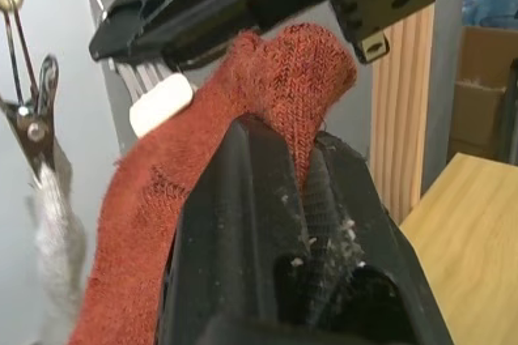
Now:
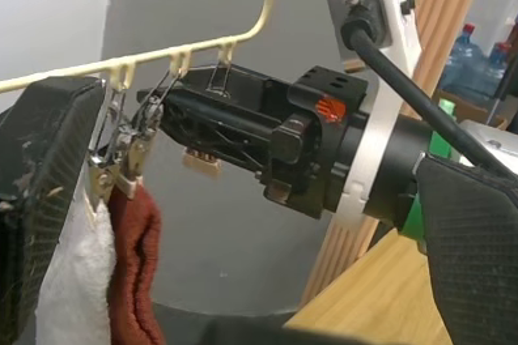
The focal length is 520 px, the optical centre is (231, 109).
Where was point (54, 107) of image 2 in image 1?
on the gripper
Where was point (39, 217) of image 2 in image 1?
on the gripper
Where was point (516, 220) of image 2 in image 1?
on the gripper
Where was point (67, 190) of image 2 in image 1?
on the gripper
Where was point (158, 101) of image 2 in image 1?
moved
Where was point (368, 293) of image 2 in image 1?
hidden
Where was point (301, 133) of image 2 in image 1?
moved
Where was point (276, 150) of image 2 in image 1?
moved
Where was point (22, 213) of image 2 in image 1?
on the gripper
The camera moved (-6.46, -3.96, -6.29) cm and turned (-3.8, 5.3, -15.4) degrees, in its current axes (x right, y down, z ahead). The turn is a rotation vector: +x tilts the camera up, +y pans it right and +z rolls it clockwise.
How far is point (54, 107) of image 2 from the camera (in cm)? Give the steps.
Match in image 1: it moves with the camera, so can't triangulate
Depth by eye ≈ 8.0 cm
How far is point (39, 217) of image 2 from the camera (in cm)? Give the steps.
Match in image 1: it moves with the camera, so can't triangulate
Depth by eye ≈ 6.9 cm
